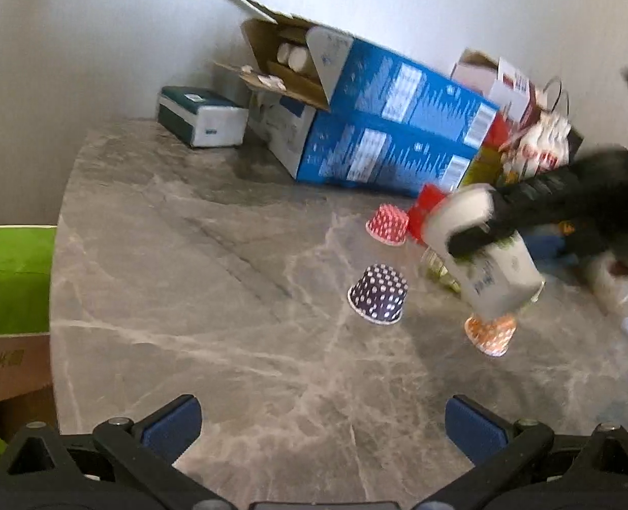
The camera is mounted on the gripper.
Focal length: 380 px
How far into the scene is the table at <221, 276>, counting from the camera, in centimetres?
approx. 29.0 cm
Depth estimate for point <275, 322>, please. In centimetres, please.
approx. 26.5 cm
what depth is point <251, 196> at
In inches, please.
approx. 16.5 in
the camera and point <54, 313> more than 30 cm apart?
no
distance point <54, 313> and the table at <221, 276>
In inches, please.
approx. 5.2 in
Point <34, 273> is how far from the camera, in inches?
approx. 11.2 in
